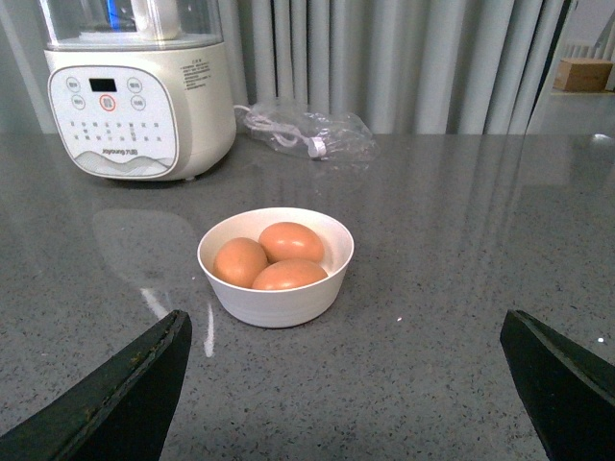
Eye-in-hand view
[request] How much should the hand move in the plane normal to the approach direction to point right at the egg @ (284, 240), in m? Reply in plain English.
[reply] The in-plane displacement from the gripper axis to the egg @ (284, 240) amounts to 0.028 metres to the left and 0.090 metres down.
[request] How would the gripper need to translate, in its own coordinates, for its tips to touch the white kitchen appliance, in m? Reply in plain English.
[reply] 0.195 metres to the left, 0.002 metres up and 0.368 metres forward from the fingertips.
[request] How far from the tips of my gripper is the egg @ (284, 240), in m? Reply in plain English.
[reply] Around 0.213 metres to the egg @ (284, 240).
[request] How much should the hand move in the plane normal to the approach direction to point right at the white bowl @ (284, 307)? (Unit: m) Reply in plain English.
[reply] To line the gripper up with the white bowl @ (284, 307) in its own frame, it should move 0.024 metres to the left and 0.101 metres down.
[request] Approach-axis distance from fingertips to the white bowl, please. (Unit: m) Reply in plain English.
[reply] Around 0.122 metres forward.
